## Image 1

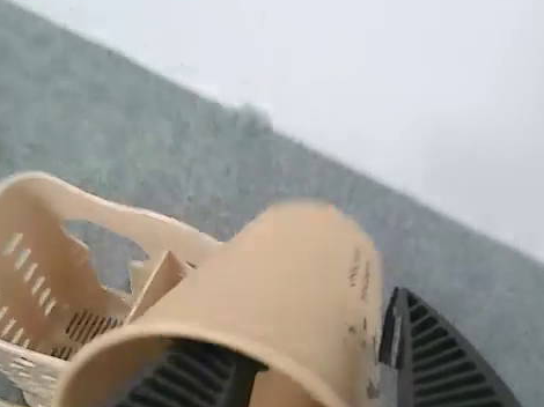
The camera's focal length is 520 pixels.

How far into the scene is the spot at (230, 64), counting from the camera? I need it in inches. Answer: 18.9
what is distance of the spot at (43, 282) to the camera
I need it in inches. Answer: 12.1
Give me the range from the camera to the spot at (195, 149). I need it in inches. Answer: 18.4
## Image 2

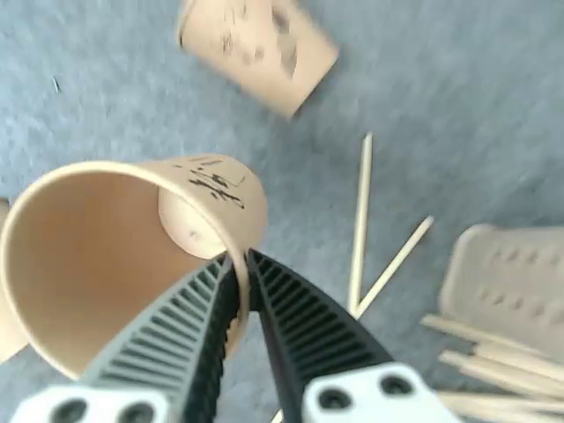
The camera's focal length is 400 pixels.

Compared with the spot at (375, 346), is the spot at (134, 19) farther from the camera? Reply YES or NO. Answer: YES
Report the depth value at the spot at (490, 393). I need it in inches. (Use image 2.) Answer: 11.5
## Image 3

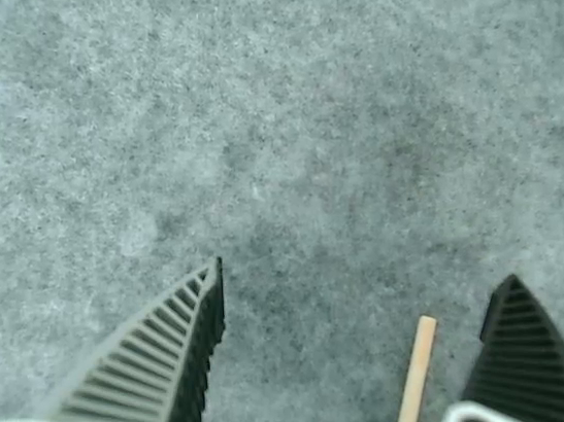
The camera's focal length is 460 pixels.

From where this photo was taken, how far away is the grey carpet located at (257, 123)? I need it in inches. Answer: 6.0
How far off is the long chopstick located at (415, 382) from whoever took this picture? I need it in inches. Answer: 6.1
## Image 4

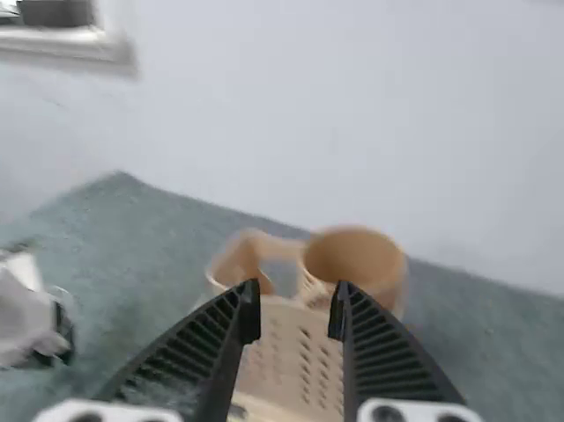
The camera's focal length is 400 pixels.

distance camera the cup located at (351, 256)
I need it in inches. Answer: 14.0
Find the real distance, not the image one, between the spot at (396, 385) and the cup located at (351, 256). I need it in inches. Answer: 10.9
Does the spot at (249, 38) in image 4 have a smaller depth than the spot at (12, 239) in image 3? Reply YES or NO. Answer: NO
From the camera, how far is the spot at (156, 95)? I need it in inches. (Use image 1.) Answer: 19.5
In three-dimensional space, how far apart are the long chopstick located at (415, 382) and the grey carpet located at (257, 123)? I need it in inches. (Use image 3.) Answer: 4.0
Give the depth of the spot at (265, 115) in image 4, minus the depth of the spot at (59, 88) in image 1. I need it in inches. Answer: 3.5
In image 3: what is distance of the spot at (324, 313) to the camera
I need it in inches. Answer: 6.1
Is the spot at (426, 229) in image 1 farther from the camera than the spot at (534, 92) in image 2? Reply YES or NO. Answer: YES
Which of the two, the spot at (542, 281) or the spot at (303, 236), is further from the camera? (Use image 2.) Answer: spot at (303, 236)
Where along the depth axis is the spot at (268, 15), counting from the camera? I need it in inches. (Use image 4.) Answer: 19.3
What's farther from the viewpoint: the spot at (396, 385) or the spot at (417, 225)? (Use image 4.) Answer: spot at (417, 225)
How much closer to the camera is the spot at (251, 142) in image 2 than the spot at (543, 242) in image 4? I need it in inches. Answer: 8.0
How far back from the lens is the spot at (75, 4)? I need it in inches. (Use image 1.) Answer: 20.2
